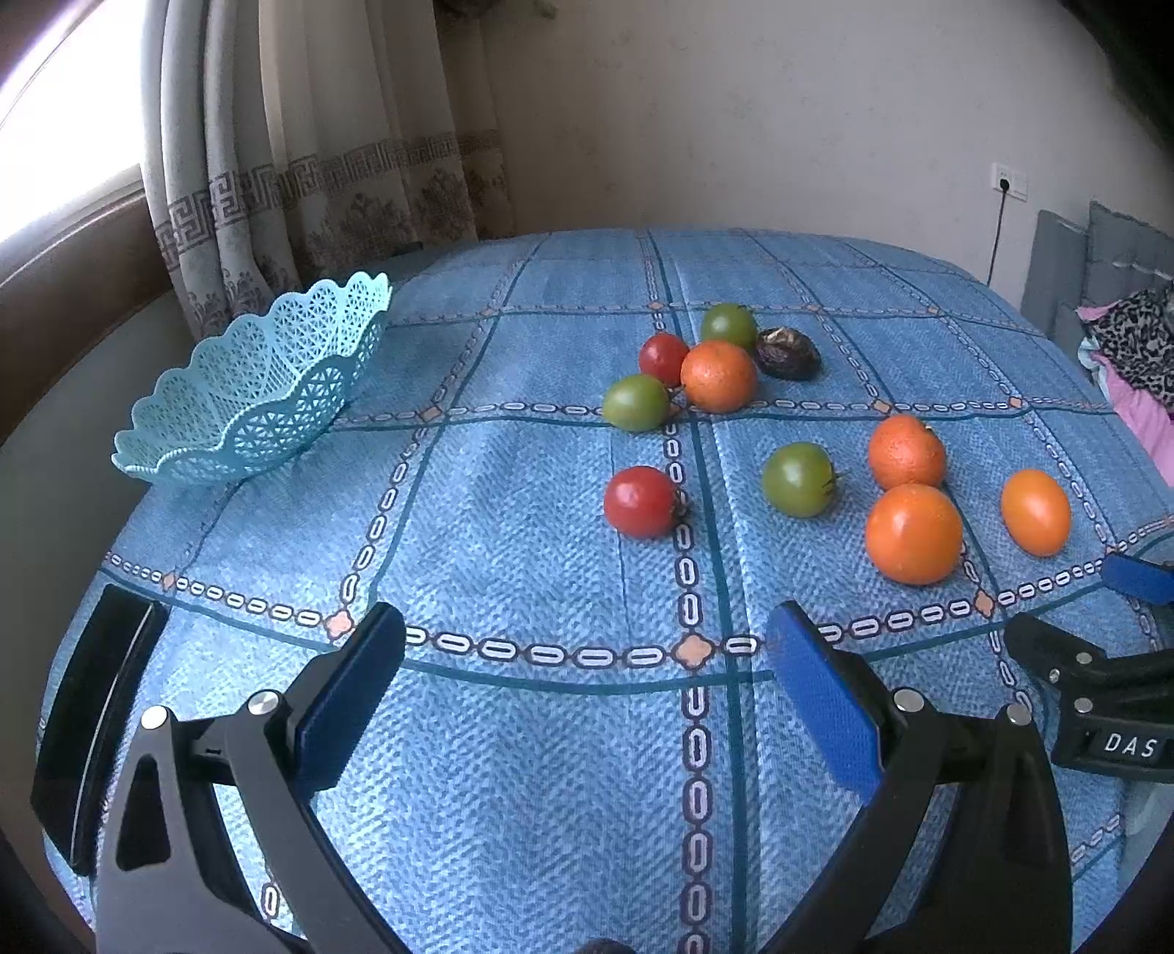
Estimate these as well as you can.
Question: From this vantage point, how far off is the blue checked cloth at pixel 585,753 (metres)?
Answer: 0.114 metres

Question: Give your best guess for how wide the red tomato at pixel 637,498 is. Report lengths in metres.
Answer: 0.026 metres

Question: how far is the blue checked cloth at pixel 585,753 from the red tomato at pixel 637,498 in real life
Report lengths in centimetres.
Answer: 8.7 centimetres

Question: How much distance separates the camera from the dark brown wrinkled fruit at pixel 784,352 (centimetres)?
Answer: 22.7 centimetres

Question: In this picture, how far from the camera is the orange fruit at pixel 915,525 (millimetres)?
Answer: 123 millimetres

